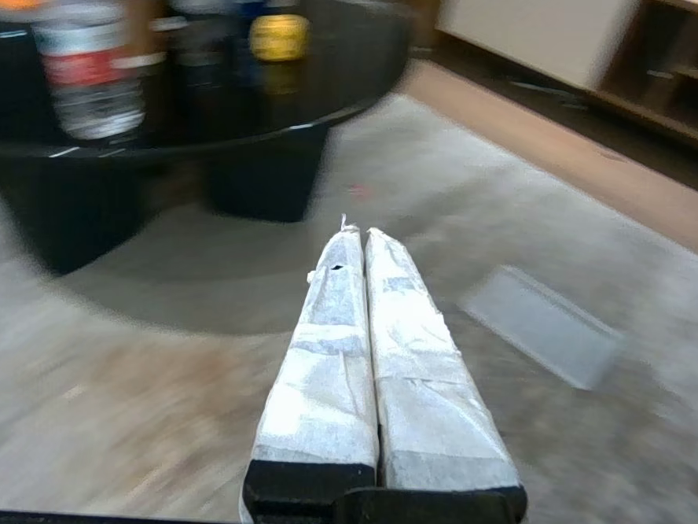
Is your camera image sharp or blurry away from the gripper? Blurry, as if from motion
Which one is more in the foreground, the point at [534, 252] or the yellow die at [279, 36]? the yellow die at [279, 36]
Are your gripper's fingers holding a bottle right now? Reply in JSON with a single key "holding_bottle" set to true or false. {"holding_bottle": false}
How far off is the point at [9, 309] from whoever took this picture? 0.865 metres
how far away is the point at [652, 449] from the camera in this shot 0.851 metres
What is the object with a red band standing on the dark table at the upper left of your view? It is a clear plastic bottle with a red and white label.
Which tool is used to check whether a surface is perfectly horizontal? A spirit level
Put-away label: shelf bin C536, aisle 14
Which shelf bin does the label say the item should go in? C536
